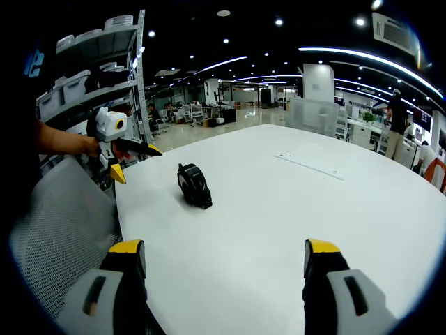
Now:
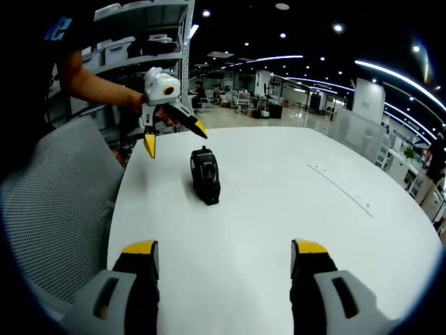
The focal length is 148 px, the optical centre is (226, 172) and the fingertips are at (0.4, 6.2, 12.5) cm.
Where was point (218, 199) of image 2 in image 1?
[211, 202]
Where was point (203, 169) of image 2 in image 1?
[193, 180]
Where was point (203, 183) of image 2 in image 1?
[196, 192]
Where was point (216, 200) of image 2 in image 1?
[210, 203]
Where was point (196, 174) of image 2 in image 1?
[188, 187]
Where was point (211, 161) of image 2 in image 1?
[198, 172]
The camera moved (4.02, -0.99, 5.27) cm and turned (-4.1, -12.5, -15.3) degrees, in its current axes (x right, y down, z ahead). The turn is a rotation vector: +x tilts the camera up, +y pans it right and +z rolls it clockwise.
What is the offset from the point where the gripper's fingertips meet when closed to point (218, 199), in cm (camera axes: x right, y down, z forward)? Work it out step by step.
Same point in image 1: (211, 202)
Lens distortion: small
With the camera's turn undone = (211, 202) rotated by (4.1, 12.5, 15.3) degrees = (237, 190)
Shift in x = 237 - 218 = 19 px
Pixels from centre = 237 - 226 = 11 px
Depth = (focal length * move right - pixels from centre * move ahead) / shift = (148 * 4.02 - 11 * 5.27) / 19 = (594.96 - 57.97) / 19 = 536.99 / 19 = 28.3 cm
Right of the camera = (x - centre x) * depth / focal length = (218 - 226) * 28.3 / 148 = -1.5 cm
Down from the camera = (y - centre y) * depth / focal length = (199 - 172) * 28.3 / 148 = 5.2 cm
From the fingertips = (right, down, depth) - fingertips = (-1.5, 5.2, 28.3) - (0.4, 6.2, 12.5) = (-1.9, -1.0, 15.8) cm
Between the fingers? no
